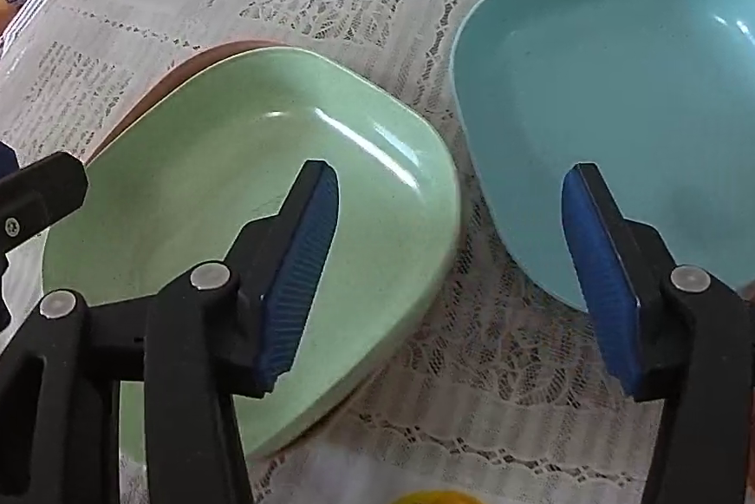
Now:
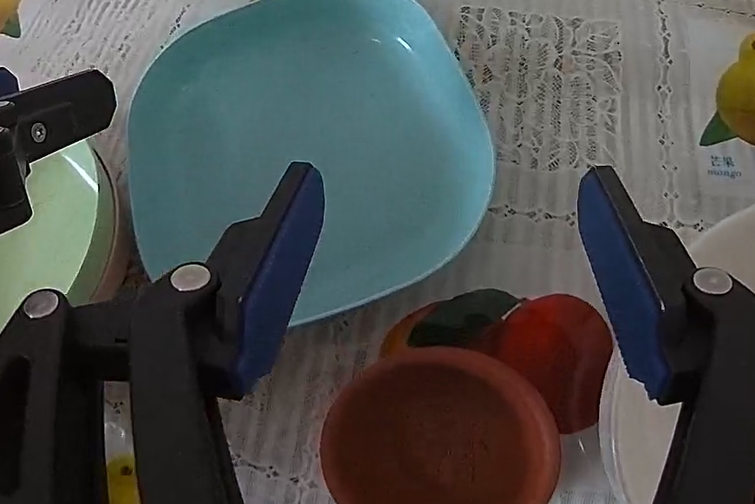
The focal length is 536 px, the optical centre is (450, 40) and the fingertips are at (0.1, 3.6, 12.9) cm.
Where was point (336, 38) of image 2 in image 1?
[678, 6]
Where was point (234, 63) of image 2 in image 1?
[569, 16]
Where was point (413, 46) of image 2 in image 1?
[751, 21]
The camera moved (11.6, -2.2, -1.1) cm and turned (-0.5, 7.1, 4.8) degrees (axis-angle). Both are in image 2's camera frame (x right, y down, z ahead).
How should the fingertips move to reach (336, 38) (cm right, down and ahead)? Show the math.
Match in image 1: (678, 6)
Lens distortion: noticeable, but triangulation still works here
With the camera's turn undone = (678, 6) rotated by (0.5, -7.1, -4.8) degrees = (600, -13)
Disparity in x = 600 − 336 = 264 px
Pixels from centre = 600 − 450 = 150 px
Depth = (focal length × move right − pixels from centre × move ahead) ÷ disparity = (536 × 11.6 − 150 × (-1.1)) ÷ 264 = (6217.6 − (-165)) ÷ 264 = 6382.6 ÷ 264 = 24.2 cm
Right of the camera = (x − centre x) × depth ÷ focal length = (336 − 450) × 24.2 ÷ 536 = -5.1 cm
Down from the camera = (y − centre y) × depth ÷ focal length = (38 − 40) × 24.2 ÷ 536 = -0.1 cm
Offset = (right, down, depth) − fingertips = (-5.1, -0.1, 24.2) − (0.1, 3.6, 12.9) = (-5.2, -3.7, 11.3) cm
Would the fingertips close on that exact spot? no
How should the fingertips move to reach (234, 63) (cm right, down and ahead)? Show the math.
Match in image 1: (569, 16)
Lens distortion: small
With the camera's turn undone = (569, 16) rotated by (0.5, -7.1, -4.8) degrees = (498, 5)
Disparity in x = 498 − 234 = 264 px
Pixels from centre = 498 − 450 = 48 px
Depth = (focal length × move right − pixels from centre × move ahead) ÷ disparity = (536 × 11.6 − 48 × (-1.1)) ÷ 264 = (6217.6 − (-52.8)) ÷ 264 = 6270.4 ÷ 264 = 23.8 cm
Right of the camera ≈ -10.2 cm
Down from the camera ≈ 1.1 cm
Offset = (right, down, depth) − fingertips = (-10.2, 1.1, 23.8) − (0.1, 3.6, 12.9) = (-10.3, -2.5, 10.9) cm
Would the fingertips close on that exact spot? no
